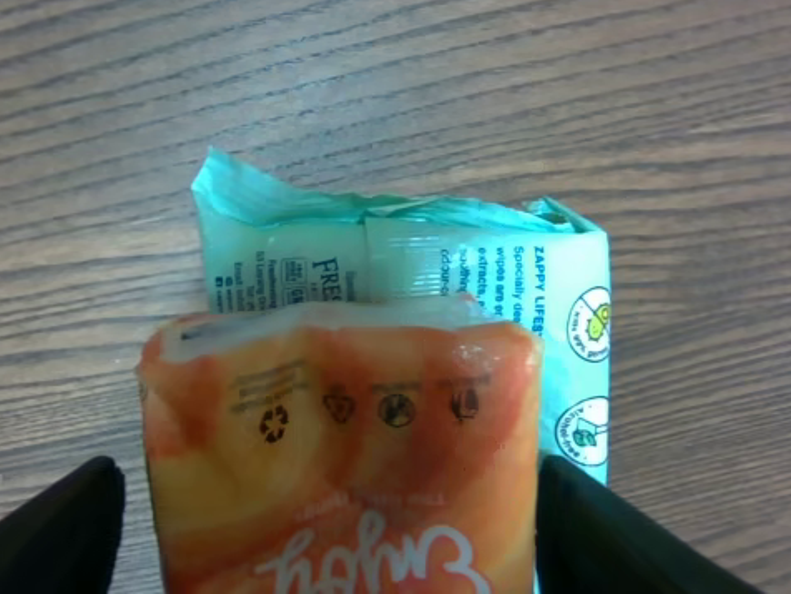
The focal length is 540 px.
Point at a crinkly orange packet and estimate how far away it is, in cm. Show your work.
Pixel: (339, 413)
Endpoints: (145, 445), (535, 445)
Span in the image = 535 − 145 = 390 px
Physical span ≈ 5.1 cm
Distance from the camera = focal length × physical span / span in the image = 540 × 5.1 / 390 = 7.1 cm
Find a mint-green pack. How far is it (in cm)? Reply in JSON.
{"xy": [303, 245], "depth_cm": 8.9}
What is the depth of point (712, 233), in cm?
20.8
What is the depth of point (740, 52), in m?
0.201
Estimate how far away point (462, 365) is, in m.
0.068
